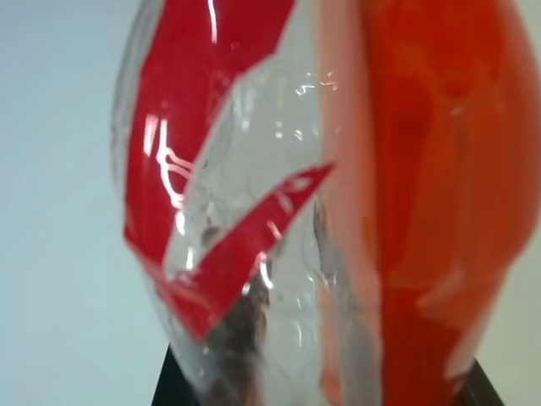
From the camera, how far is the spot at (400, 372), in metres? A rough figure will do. Approximately 0.06m
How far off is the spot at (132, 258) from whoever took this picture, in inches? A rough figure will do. Approximately 10in
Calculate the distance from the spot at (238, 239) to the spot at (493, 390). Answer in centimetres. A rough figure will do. Approximately 12cm
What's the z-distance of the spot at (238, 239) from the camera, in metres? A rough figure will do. Approximately 0.17m
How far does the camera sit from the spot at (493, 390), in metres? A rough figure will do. Approximately 0.06m
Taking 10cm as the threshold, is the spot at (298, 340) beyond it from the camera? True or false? False
